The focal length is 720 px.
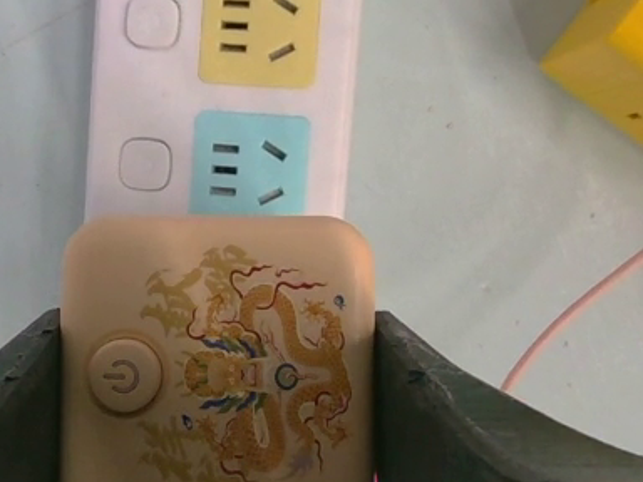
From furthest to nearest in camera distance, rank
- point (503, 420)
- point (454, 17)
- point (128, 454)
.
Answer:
point (454, 17)
point (128, 454)
point (503, 420)

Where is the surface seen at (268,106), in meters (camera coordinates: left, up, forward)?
(0.016, 0.039, 0.209)

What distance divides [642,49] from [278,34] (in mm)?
93

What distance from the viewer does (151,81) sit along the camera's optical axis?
0.208m

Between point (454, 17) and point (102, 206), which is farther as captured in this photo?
point (454, 17)

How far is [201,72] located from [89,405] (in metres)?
0.117

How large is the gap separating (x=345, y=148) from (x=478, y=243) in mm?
62

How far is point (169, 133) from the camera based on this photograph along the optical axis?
0.687 ft

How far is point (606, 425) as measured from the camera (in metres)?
0.252

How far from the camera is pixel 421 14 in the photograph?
9.34 inches

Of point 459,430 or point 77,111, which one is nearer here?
point 459,430

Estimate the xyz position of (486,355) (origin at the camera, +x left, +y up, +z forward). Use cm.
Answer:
(-5.4, -3.8, 24.9)

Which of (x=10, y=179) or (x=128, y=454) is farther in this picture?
(x=10, y=179)

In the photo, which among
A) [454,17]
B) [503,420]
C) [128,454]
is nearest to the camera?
[503,420]

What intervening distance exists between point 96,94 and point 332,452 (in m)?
0.136

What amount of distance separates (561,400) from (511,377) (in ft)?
0.068

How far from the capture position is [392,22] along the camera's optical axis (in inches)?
9.34

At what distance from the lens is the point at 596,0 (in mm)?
223

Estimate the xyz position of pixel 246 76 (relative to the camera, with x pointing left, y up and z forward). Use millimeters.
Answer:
(22, 48, 208)

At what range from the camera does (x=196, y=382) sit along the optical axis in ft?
0.399

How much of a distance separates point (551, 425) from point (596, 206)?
0.167m

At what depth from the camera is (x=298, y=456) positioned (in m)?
0.122

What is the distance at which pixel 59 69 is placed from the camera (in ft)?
0.776
